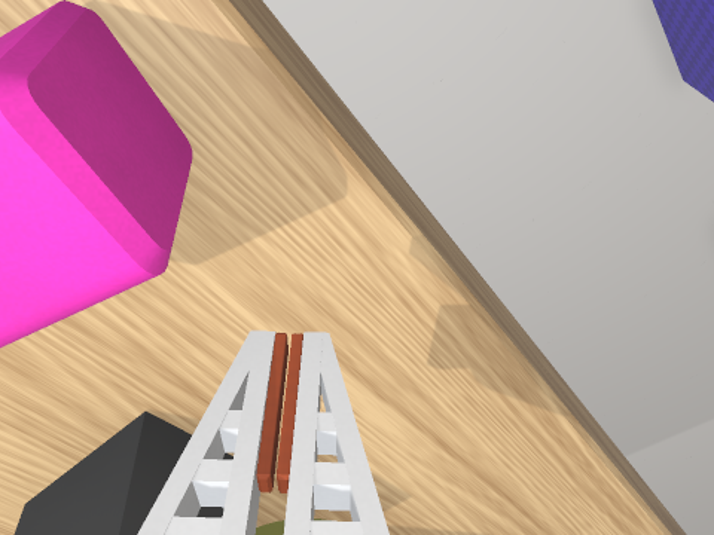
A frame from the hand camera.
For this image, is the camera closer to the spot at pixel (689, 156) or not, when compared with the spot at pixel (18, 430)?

no

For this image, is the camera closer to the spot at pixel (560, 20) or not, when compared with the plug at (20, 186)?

no

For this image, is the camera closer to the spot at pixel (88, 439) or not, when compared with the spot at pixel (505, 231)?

yes

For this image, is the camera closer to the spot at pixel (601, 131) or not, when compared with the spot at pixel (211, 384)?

no

